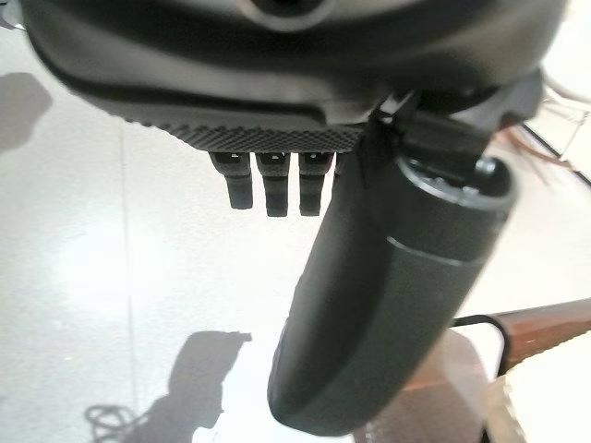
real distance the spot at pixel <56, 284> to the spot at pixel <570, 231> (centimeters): 145
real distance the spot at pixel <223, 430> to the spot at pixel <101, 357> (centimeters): 24
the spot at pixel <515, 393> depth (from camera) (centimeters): 26
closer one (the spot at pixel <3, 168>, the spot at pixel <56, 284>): spot at pixel <56, 284>
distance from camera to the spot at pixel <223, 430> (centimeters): 48
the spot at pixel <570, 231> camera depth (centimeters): 101
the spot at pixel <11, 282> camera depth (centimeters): 53
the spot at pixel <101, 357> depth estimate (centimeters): 50
